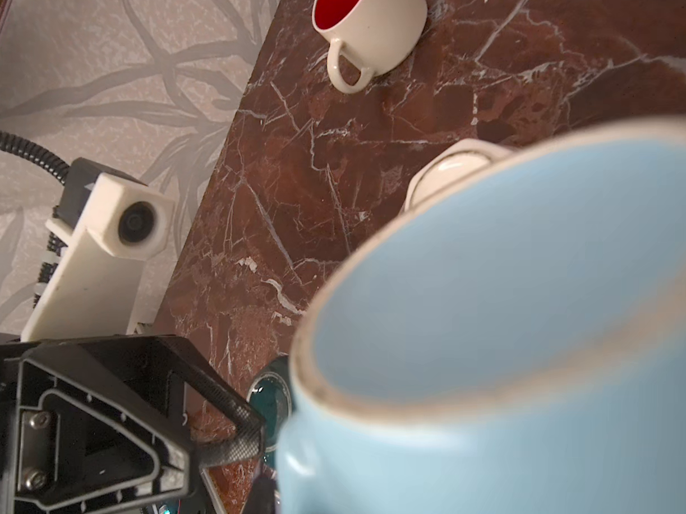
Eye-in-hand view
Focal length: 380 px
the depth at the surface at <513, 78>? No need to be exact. approx. 328 mm
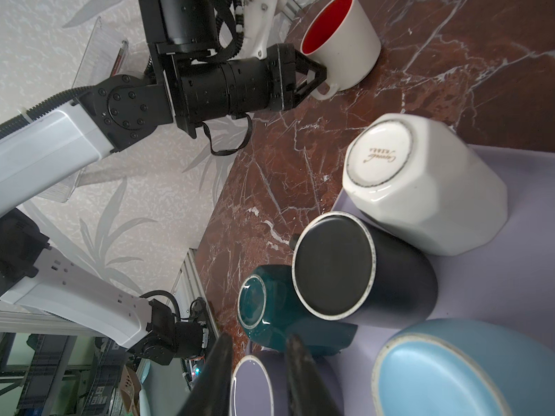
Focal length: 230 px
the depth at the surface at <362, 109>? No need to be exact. approx. 349 mm
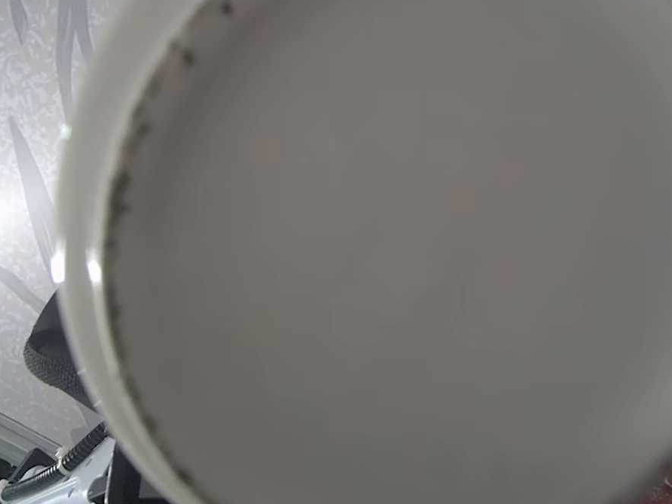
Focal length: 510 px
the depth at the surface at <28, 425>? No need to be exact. approx. 770 mm
